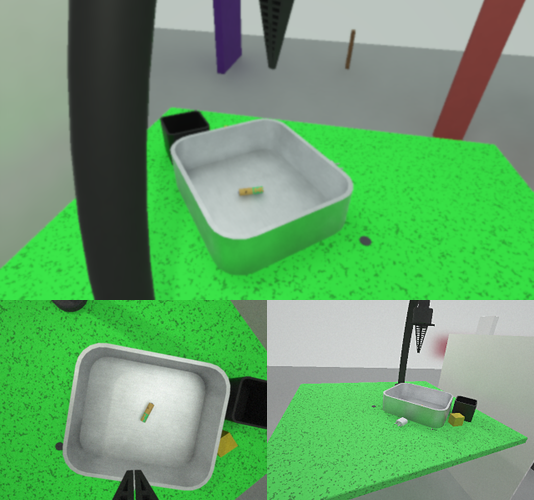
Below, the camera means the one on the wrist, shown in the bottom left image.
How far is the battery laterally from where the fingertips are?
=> Right 1.5 inches
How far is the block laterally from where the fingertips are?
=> Right 8.7 inches
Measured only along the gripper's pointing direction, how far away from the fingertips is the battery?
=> ~10.3 inches
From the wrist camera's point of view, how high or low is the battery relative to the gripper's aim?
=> Up 0.2 inches
